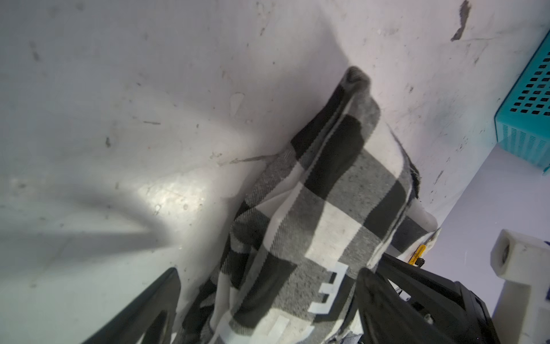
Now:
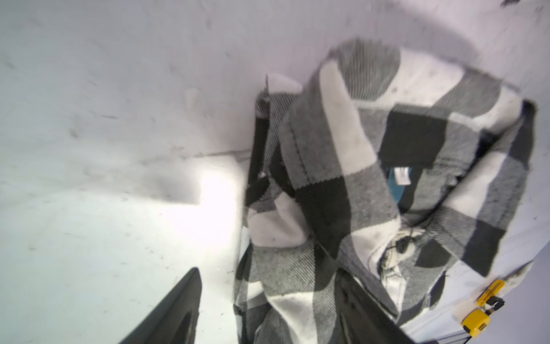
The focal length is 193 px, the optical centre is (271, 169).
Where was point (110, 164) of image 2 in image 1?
[144, 175]
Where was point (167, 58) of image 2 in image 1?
[220, 62]
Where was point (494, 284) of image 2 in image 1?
[419, 248]
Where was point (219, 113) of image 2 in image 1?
[258, 119]
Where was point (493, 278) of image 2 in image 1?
[418, 245]
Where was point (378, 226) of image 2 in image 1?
moved
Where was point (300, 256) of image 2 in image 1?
moved
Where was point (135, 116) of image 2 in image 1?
[179, 122]
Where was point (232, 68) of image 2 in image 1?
[275, 75]
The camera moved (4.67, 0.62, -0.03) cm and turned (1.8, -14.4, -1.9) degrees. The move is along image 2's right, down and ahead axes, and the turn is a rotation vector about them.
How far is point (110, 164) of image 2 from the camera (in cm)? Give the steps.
In image 1: (144, 175)
Lens distortion: small
With the camera's turn undone = (144, 175) rotated by (-1.8, 14.4, 1.9) degrees = (204, 177)
Shift in x = 204 − 110 = 94 px
Pixels from centre = 204 − 271 = -67 px
Depth = (focal length × move right − pixels from centre × move ahead) / shift = (193 × 4.67 − (-67) × (-0.03)) / 94 = (901.31 − 2.01) / 94 = 899.3 / 94 = 9.6 cm
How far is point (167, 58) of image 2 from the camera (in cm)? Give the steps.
In image 1: (220, 62)
Lens distortion: small, but non-square pixels can throw off triangulation
Depth by eye ≈ 8.5 cm
